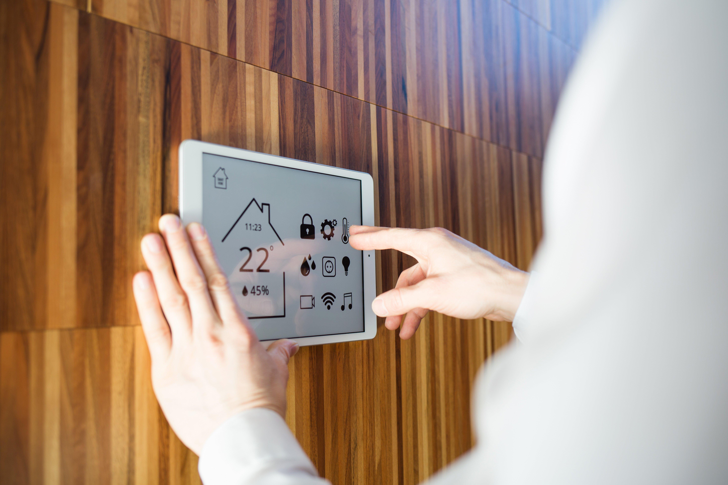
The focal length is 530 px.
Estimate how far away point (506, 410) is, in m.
0.30
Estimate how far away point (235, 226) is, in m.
0.49
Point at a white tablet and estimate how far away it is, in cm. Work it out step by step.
Pixel: (285, 240)
Edges: (192, 139), (371, 337)
Span in pixels = √((371 − 192)² + (337 − 139)²) = 267 px
Real span ≈ 27.0 cm
Distance = focal length × real span / span in pixels = 530 × 27.0 / 267 = 53.6 cm
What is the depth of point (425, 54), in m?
0.72
